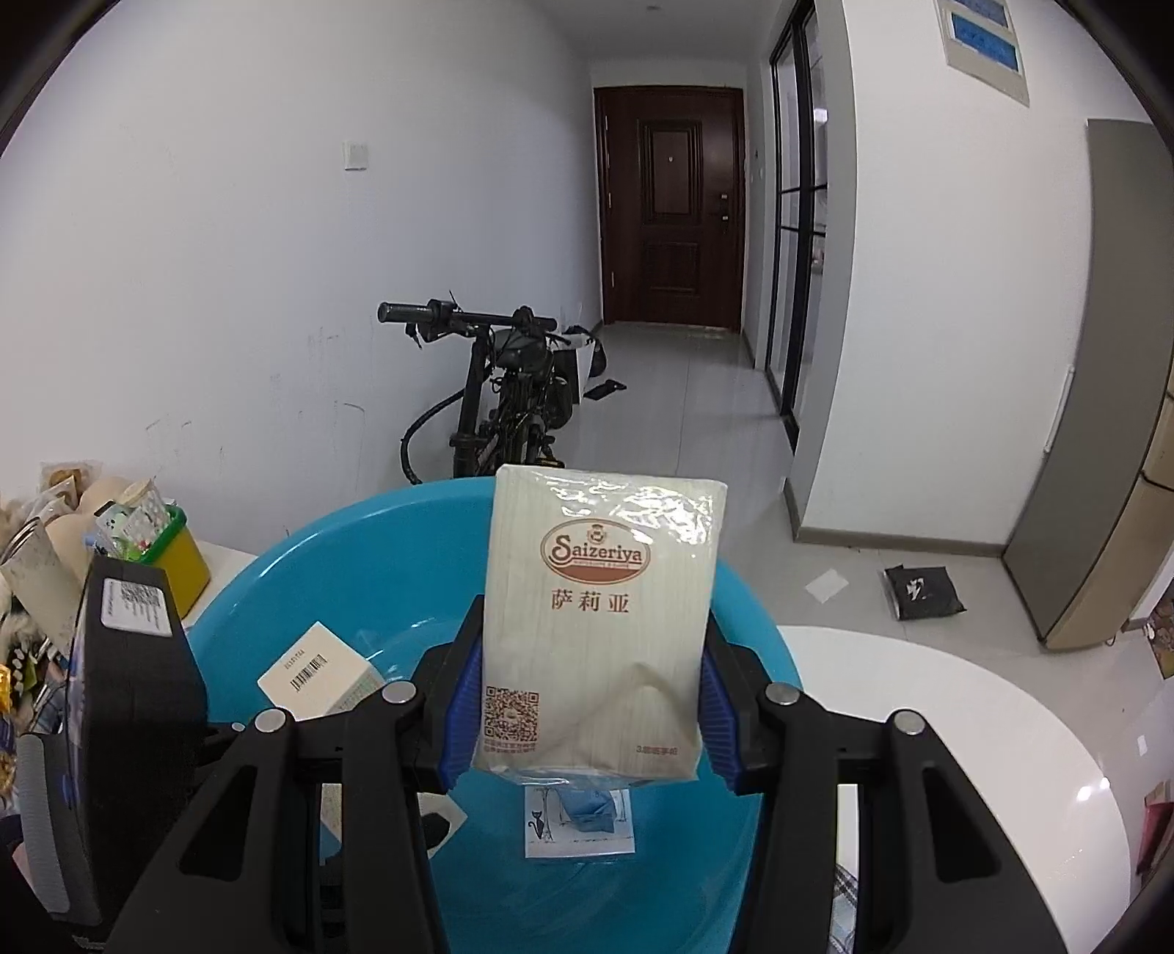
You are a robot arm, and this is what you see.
Tell me if the cream Saizeriya napkin pack is wider than 1 inch.
Answer: yep
Quick check: how far is the bicycle @ column 507, row 397 from the barcode box @ column 323, row 672? [inches] Reply in plain English.
Answer: The distance separating the bicycle and the barcode box is roughly 48.6 inches.
what depth is the cream Saizeriya napkin pack at
[inches] Reply in plain English.
Answer: The cream Saizeriya napkin pack lies at roughly 3.8 inches from the camera.
If I'm looking through this camera, how far away is the barcode box? [inches] Reply in plain English.
Answer: The barcode box appears at a camera distance of 7.9 inches.
